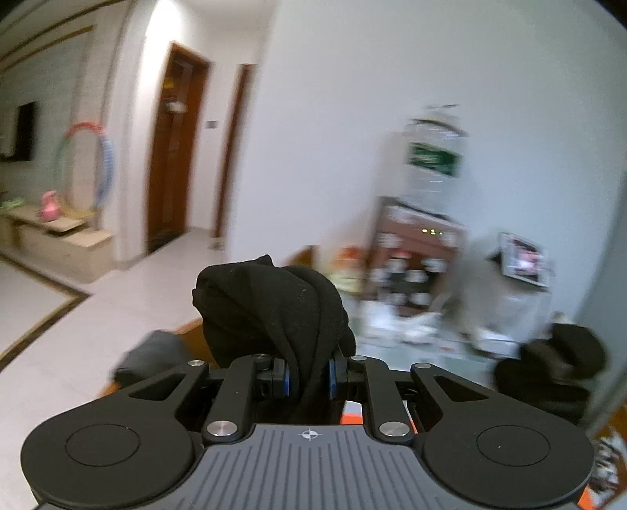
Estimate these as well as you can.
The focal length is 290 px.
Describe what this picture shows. A black and grey two-armed gripper is in front of a bunched black cloth, in a white-walled home with a cluttered table on the right and a brown door and a low cabinet in the background on the left.
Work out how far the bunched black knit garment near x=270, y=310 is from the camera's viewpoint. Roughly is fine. 12 cm
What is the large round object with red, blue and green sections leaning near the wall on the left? It looks like a multicoloured hula hoop.
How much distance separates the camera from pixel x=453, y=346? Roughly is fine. 86 cm
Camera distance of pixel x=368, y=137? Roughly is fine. 97 cm
